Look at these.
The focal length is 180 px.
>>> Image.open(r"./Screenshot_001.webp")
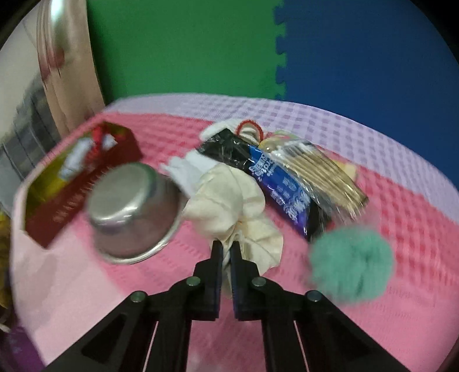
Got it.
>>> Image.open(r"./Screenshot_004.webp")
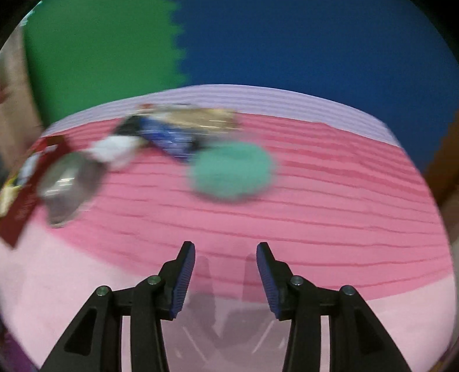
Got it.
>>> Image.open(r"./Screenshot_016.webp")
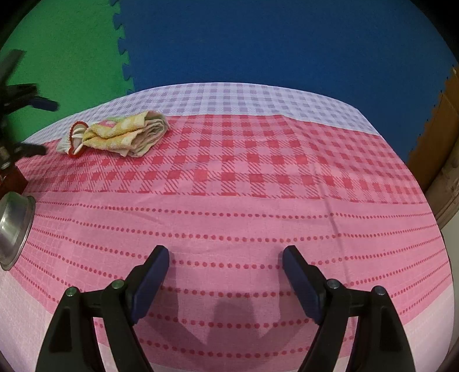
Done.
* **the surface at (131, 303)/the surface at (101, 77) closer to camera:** The surface at (131, 303)
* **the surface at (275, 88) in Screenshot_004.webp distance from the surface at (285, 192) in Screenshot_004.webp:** 0.341 m
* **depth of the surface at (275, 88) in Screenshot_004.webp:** 0.399 m
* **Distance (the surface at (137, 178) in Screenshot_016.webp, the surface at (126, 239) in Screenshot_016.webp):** 0.065 m
